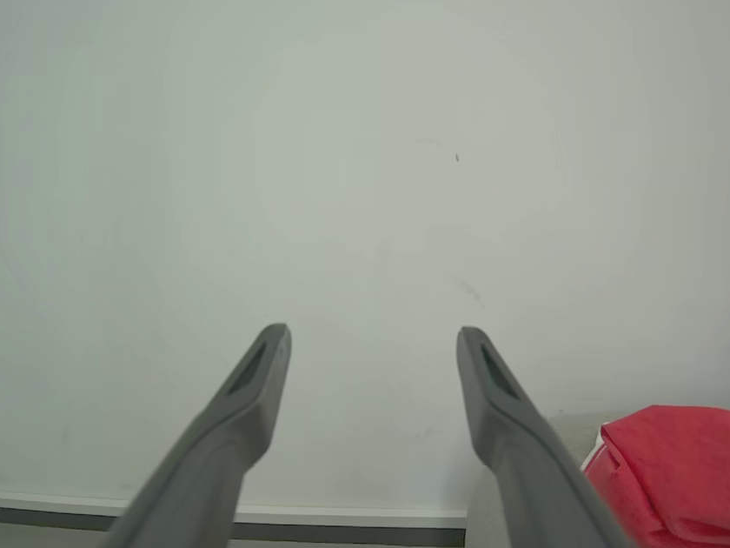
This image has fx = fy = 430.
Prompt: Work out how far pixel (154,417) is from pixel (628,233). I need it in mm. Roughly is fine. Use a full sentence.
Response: Going straight from pixel (154,417) to pixel (628,233) covers 706 mm.

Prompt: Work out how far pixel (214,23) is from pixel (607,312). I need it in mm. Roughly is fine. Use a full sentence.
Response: Going straight from pixel (214,23) to pixel (607,312) covers 570 mm.

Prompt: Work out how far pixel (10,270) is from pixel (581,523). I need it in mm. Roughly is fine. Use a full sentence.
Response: Going straight from pixel (10,270) to pixel (581,523) covers 755 mm.

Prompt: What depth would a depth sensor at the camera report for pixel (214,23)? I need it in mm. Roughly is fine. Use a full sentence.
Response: The camera's distance to pixel (214,23) comes out to 486 mm.

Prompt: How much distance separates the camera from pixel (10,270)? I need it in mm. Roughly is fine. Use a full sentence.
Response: The z-distance from the camera to pixel (10,270) is 599 mm.

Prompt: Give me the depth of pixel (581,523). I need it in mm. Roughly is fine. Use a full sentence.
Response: The depth of pixel (581,523) is 58 mm.

